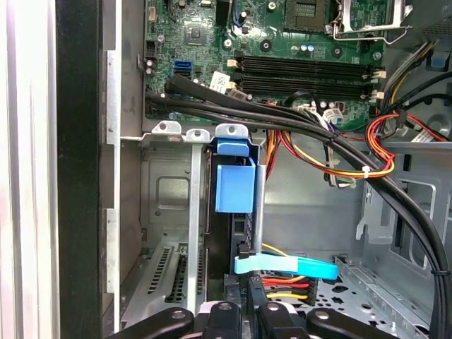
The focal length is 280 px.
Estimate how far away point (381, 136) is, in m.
0.29
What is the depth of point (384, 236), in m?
0.27
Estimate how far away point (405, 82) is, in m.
0.30
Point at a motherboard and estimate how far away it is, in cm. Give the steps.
Pixel: (270, 45)
Endpoints: (145, 27), (371, 70)
Apparent span = sqrt((371 - 145)^2 + (70 - 27)^2) = 230 px
Physical span ≈ 23.0 cm
Depth = focal length * physical span / apparent span = 280 * 23.0 / 230 = 28.0 cm
